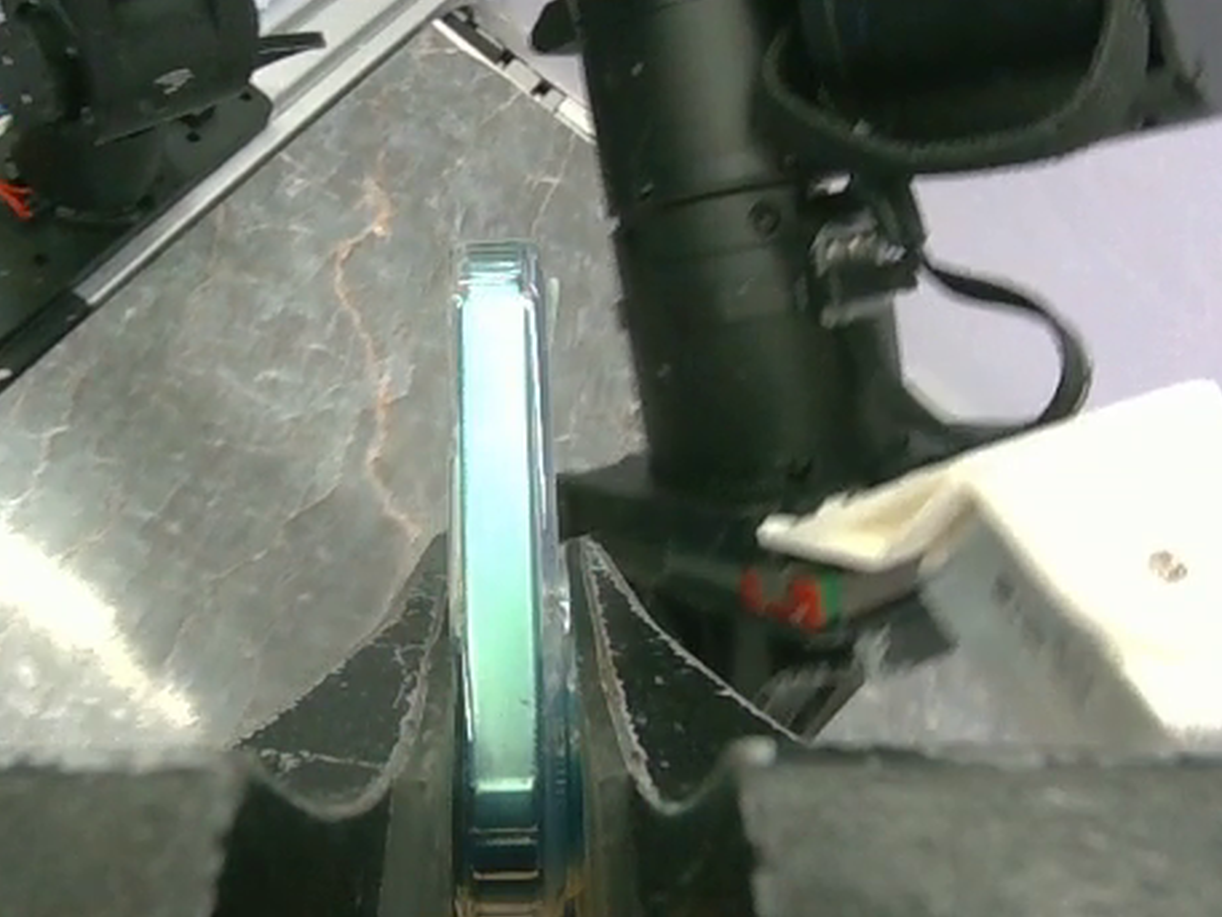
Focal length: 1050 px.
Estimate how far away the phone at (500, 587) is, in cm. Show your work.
Actual size ≈ 1.1 cm
Edge pixels: (450, 588), (562, 587)
Size in pixels = √((562 - 450)² + (588 - 587)²) = 112 px
Depth = focal length · actual size / size in pixels = 1050 · 1.1 / 112 = 10.3 cm
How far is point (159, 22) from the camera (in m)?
0.363
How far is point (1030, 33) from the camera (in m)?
0.152
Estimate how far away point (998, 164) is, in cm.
16.6
